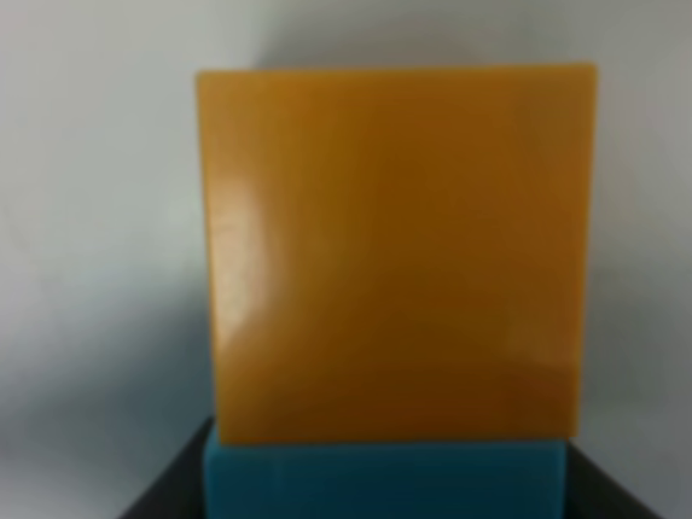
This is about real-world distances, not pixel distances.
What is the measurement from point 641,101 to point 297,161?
0.234 ft

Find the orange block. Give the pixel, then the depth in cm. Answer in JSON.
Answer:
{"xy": [394, 252], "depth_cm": 9.5}

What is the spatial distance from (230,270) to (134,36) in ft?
0.191

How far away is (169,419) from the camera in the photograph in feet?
0.463

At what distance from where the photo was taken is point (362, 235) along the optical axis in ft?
0.309

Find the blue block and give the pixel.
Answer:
[384,500]

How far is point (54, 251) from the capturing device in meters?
0.135

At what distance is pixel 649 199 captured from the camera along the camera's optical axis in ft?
0.435

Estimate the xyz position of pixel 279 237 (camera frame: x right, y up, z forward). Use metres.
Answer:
(-0.009, 0.003, 0.094)

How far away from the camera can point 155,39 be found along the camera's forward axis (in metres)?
0.129

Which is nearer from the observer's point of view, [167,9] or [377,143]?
[377,143]

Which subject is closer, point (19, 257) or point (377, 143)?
point (377, 143)

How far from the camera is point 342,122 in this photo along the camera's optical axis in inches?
3.57

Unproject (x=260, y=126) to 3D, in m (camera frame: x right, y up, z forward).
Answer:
(-0.011, 0.017, 0.090)

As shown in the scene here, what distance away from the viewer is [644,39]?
0.128m

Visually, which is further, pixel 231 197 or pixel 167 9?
pixel 167 9

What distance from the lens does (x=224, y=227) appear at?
9.3 cm
